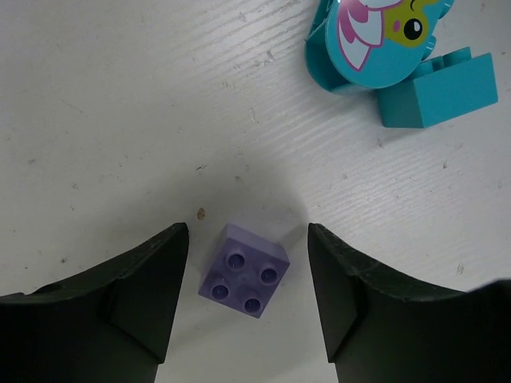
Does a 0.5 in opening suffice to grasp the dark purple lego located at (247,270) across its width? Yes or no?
no
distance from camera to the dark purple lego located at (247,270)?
around 5 in
